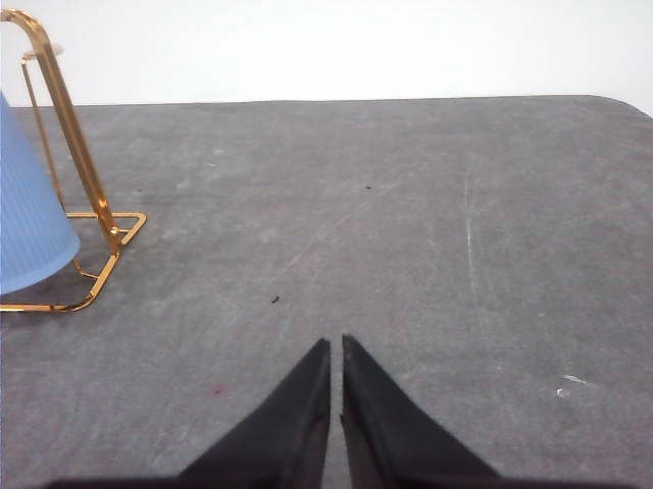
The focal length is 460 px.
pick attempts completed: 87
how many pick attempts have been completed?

87 pick attempts have been completed.

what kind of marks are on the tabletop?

it has faint scratches and scuffs, plus a few small specks and spots.

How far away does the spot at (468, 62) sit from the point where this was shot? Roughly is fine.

It's 650 mm away.

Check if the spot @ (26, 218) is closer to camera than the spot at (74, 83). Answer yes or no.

yes

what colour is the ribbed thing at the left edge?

light blue

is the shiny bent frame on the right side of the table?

no, the shiny bent frame is on the left side of the table.

